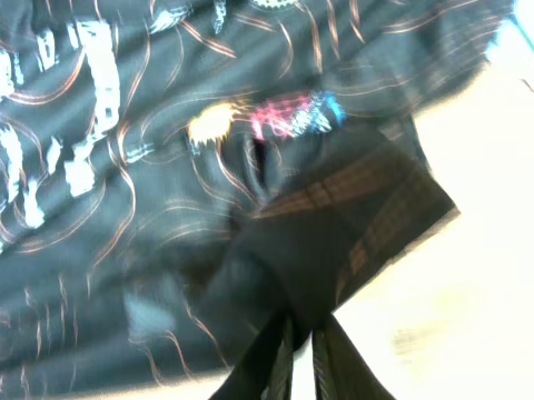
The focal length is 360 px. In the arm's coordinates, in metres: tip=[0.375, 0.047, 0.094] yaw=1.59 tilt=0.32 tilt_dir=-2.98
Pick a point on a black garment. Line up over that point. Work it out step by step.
Black garment: pixel (205, 187)
Where the gripper would land: (311, 242)
Gap right in the image ≈ -0.058 m
Gap up in the image ≈ 0.029 m
Image right, in the arm's axes = (cos(yaw), sin(yaw)) = (cos(1.59), sin(1.59)) = (-0.019, 1.000)
Image up, in the arm's axes = (-sin(yaw), cos(yaw)) = (-1.000, -0.019)
Move = gap right × image right + gap up × image up = -0.058 × (-0.019, 1.000) + 0.029 × (-1.000, -0.019) = (-0.028, -0.059) m
New position = tip + move = (0.375, 0.047) + (-0.028, -0.059) = (0.347, -0.012) m
Distance to move = √((-0.028)² + (-0.059)²) = 0.065 m
Already lined up (within 0.02 m)? 0.065 ≥ 0.02, so no
